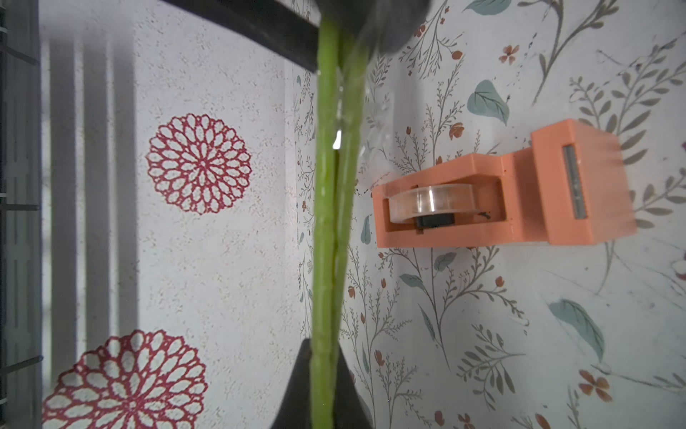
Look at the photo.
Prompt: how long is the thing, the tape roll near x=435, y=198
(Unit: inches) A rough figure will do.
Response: Around 2 in long.

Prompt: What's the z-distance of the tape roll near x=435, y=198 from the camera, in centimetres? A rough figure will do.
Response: 13 cm or so.

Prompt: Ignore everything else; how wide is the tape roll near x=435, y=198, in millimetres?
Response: I'd say 14 mm.

